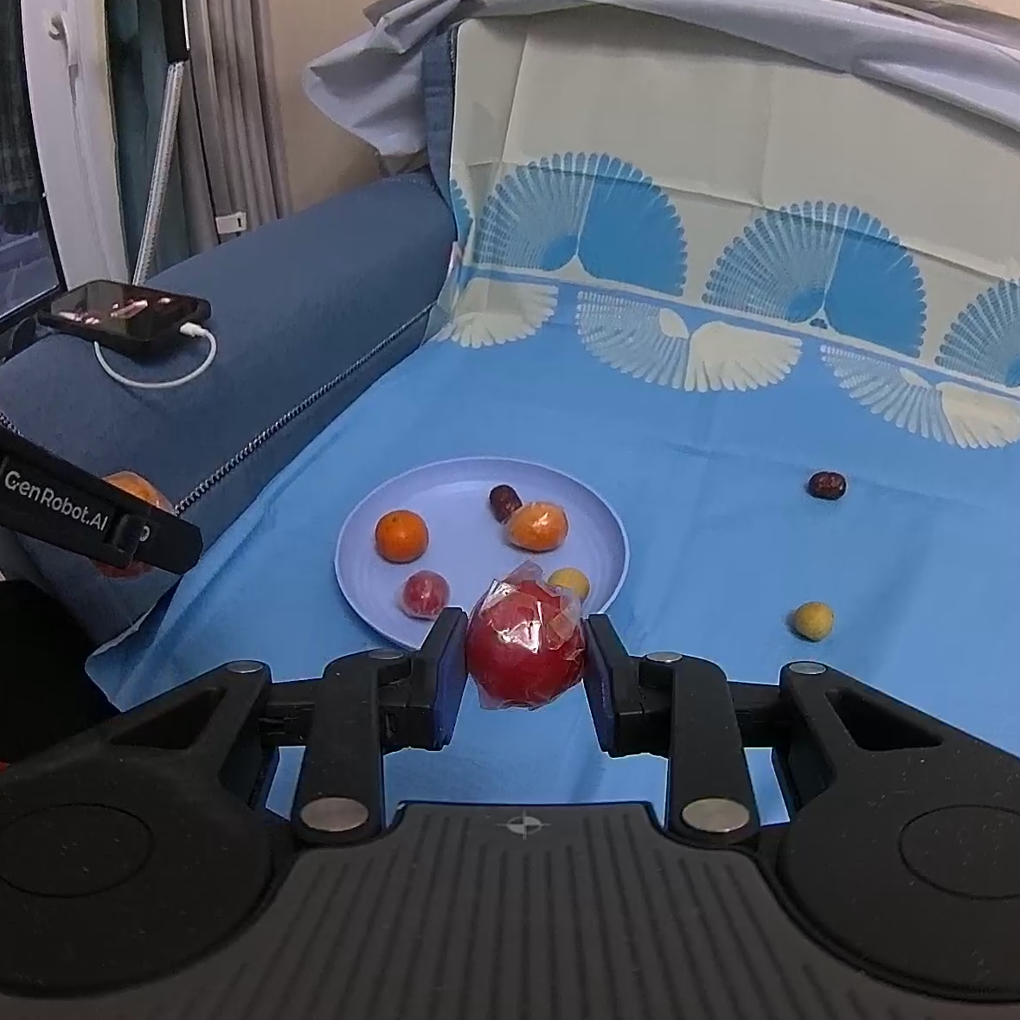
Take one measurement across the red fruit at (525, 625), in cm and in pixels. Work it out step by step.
True size ≈ 2.7 cm
Opposite edges: (525, 579), (525, 706)
Apparent size = 706 − 579 = 127 px
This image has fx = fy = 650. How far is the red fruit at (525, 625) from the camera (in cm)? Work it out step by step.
Distance = focal length × true size / apparent size = 650 × 2.7 / 127 = 13.8 cm
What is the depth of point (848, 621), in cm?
39.6
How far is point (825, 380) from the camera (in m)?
0.653
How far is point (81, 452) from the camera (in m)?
0.346
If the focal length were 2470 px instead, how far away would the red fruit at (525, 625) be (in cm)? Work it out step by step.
Distance = focal length × true size / apparent size = 2470 × 2.7 / 127 = 52.5 cm
